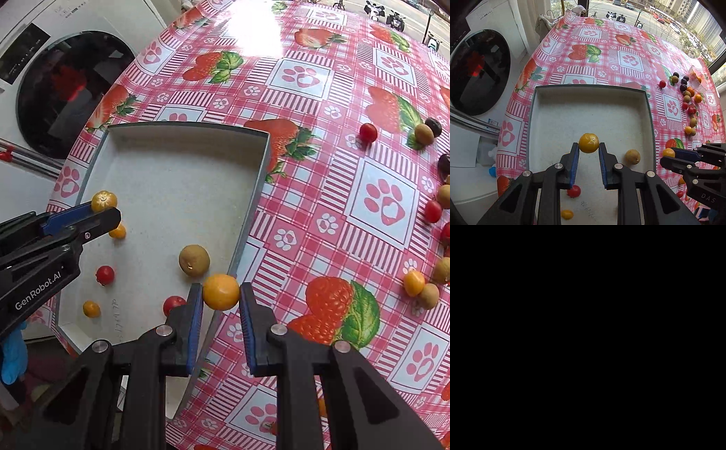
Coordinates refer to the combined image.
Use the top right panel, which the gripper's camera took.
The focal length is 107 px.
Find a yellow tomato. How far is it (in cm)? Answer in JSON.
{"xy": [589, 143], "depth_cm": 11.2}
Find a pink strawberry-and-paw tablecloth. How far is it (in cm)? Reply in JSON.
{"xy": [629, 59], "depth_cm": 25.4}
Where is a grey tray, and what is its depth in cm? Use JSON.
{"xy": [648, 107], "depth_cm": 18.3}
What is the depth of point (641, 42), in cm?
29.7
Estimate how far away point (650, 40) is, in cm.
31.8
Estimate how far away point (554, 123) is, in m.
0.185
